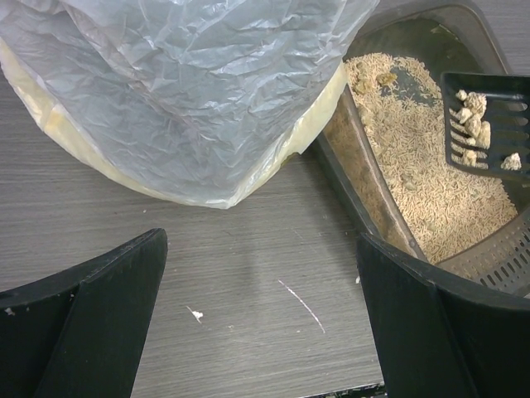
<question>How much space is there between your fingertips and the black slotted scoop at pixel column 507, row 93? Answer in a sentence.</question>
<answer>The black slotted scoop is 30.7 cm away.</answer>
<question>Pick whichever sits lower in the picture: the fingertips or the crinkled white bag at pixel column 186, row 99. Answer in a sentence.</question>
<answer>In the picture, the fingertips appear lower than the crinkled white bag at pixel column 186, row 99.</answer>
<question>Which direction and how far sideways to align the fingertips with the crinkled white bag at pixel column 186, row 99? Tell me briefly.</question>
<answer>Around 3.3 cm left.</answer>
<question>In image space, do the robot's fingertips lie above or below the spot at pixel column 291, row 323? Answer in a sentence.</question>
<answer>The robot's fingertips appear above the spot at pixel column 291, row 323 in the image.</answer>
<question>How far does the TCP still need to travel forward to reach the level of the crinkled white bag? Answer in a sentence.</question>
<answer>That'd be 4.6 cm.</answer>
